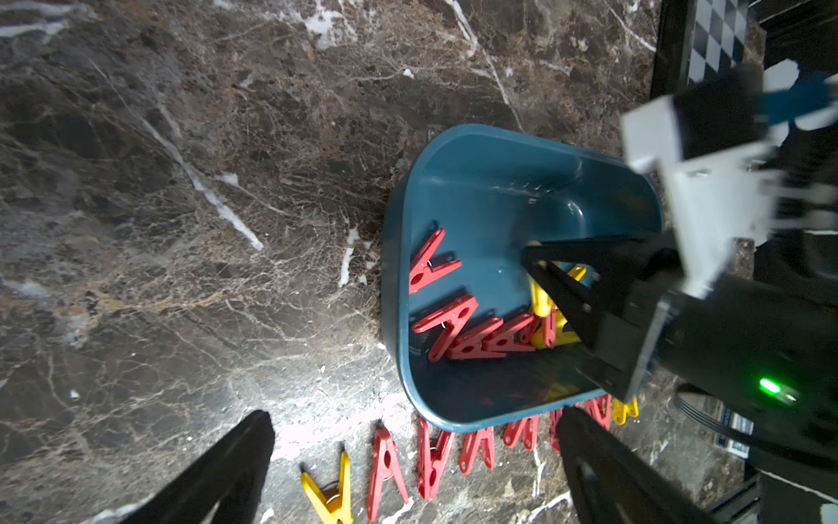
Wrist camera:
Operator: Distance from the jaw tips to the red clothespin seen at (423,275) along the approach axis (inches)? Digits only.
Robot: 4.7
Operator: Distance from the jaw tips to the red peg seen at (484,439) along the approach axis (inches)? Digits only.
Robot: 3.7
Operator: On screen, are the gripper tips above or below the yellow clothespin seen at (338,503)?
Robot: above
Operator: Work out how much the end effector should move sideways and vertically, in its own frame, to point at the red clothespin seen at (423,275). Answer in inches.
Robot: 0.3 right, then 0.8 down
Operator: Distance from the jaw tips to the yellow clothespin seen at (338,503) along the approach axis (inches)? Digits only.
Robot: 1.6
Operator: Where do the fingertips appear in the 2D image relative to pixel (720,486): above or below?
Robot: above
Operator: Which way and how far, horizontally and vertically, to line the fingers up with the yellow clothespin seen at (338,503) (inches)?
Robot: 1.9 left, then 5.4 down
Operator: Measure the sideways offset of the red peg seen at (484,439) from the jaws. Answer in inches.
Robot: 2.4 right
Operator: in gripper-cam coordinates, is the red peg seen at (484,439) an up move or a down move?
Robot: down
